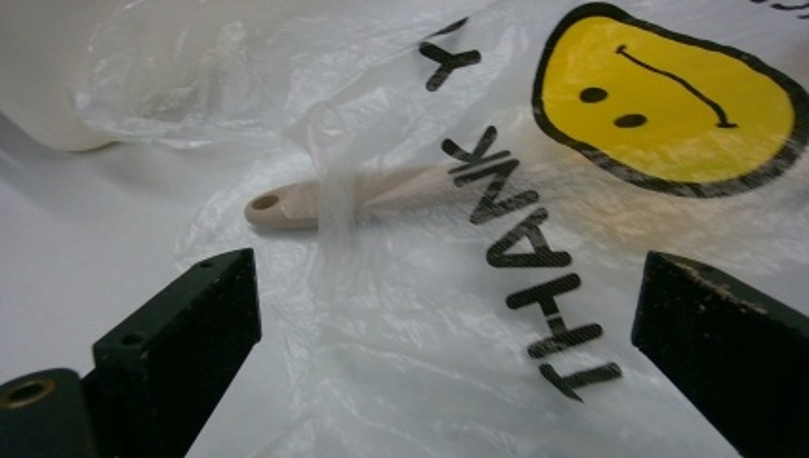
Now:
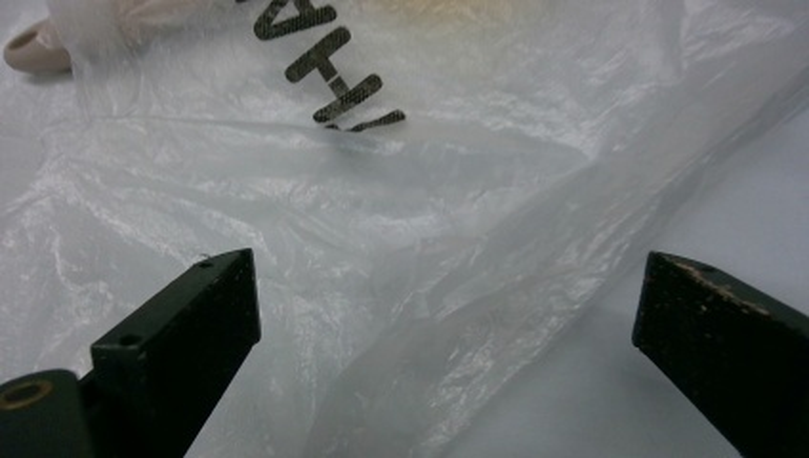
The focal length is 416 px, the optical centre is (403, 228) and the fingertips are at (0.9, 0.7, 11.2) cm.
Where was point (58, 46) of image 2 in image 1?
[297, 218]
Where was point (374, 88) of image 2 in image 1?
[593, 335]
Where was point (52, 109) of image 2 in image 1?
[273, 266]
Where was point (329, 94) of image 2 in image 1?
[544, 327]
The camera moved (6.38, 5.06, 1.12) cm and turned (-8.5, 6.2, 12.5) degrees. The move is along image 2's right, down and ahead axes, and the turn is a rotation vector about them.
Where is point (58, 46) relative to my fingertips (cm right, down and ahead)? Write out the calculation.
Same point in image 1: (297, 218)
Lens distortion: small
Corrected for the turn = (297, 218) rotated by (8.5, -6.2, -12.5) degrees = (240, 184)
Shift in x = 240 - 58 = 182 px
Pixels from centre = 240 - 403 = -163 px
Depth = (focal length · move right - pixels from centre · move ahead) / shift = (416 · 6.38 - (-163) · 1.12) / 182 = (2654.08 - (-182.56)) / 182 = 2836.64 / 182 = 15.6 cm
Right of the camera = (x - centre x) · depth / focal length = (58 - 403) · 15.6 / 416 = -12.9 cm
Down from the camera = (y - centre y) · depth / focal length = (46 - 228) · 15.6 / 416 = -6.8 cm
Offset = (right, down, depth) - fingertips = (-12.9, -6.8, 15.6) - (0.9, 0.7, 11.2) = (-13.8, -7.5, 4.4) cm
If I closed now, would that point be between the fingertips? no
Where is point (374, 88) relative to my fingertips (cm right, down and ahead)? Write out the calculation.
Same point in image 1: (593, 335)
Lens distortion: small
Corrected for the turn = (593, 335) rotated by (8.5, -6.2, -12.5) degrees = (549, 233)
Shift in x = 549 - 374 = 175 px
Pixels from centre = 549 - 403 = 146 px
Depth = (focal length · move right - pixels from centre · move ahead) / shift = (416 · 6.38 - 146 · 1.12) / 175 = (2654.08 - 163.52) / 175 = 2490.56 / 175 = 14.2 cm
Right of the camera = (x - centre x) · depth / focal length = (374 - 403) · 14.2 / 416 = -1.0 cm
Down from the camera = (y - centre y) · depth / focal length = (88 - 228) · 14.2 / 416 = -4.8 cm
Offset = (right, down, depth) - fingertips = (-1.0, -4.8, 14.2) - (0.9, 0.7, 11.2) = (-1.9, -5.5, 3.0) cm
If I closed now, would that point be between the fingertips? no
